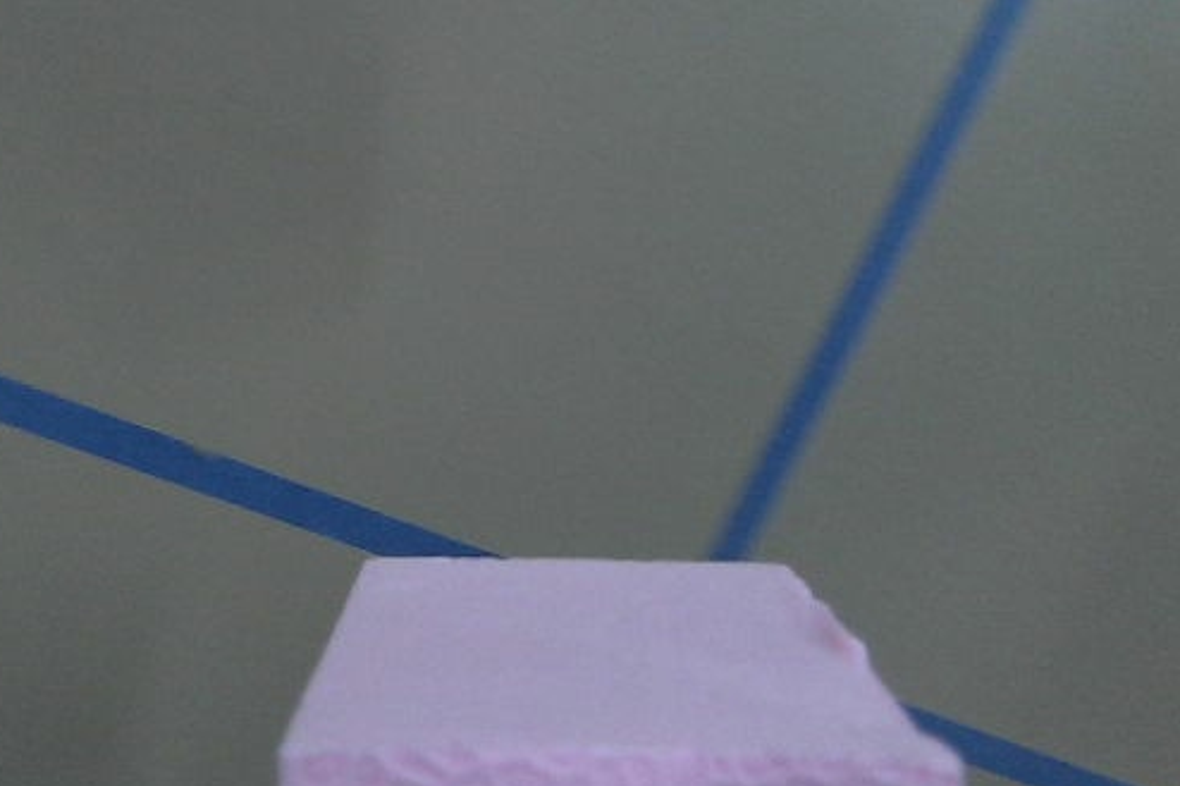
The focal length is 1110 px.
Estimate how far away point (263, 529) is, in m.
0.252
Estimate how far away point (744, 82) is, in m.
0.259
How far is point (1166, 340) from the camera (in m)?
0.289
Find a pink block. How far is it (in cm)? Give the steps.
Pixel: (507, 720)
Edge pixels: (295, 717), (906, 717)
Size in pixels = 906 - 295 = 611 px
True size ≈ 4.6 cm
Distance from the camera = focal length × true size / size in pixels = 1110 × 4.6 / 611 = 8.4 cm
